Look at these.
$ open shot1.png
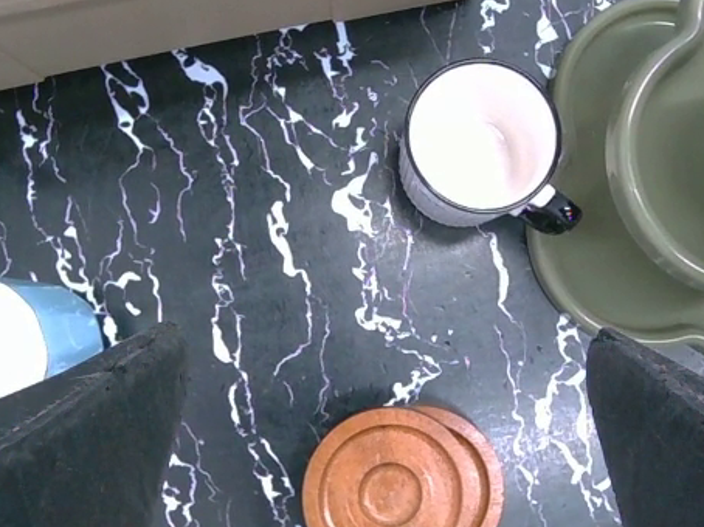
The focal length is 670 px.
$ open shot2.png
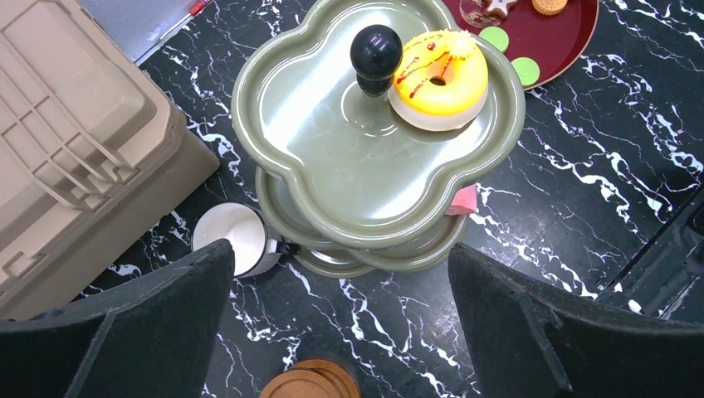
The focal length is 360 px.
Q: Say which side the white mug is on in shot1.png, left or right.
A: right
